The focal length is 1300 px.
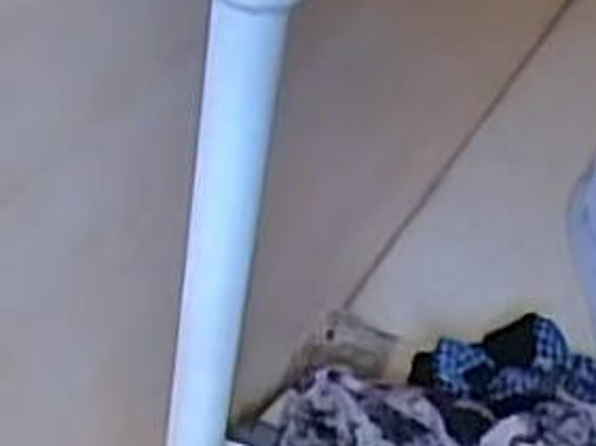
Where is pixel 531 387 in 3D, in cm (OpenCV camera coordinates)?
(12.8, 9.0, 70.9)

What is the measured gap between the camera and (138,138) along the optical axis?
1.835 ft

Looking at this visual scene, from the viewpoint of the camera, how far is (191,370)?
52.2 centimetres

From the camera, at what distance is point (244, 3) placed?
0.414 meters

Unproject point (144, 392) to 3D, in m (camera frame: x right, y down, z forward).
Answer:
(-0.072, 0.079, 0.607)

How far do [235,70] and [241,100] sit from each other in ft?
0.042

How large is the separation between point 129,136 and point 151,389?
12.7 cm

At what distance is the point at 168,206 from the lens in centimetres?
58.8

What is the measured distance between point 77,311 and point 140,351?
51 millimetres

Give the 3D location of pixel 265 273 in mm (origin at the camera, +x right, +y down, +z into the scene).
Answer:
(-20, 31, 782)

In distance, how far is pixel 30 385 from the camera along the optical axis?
1.762 feet

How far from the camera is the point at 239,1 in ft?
1.357

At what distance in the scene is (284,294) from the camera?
805 mm

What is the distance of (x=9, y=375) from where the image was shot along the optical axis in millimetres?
524

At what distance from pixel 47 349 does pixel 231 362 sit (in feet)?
0.263

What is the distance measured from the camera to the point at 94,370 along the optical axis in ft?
1.891
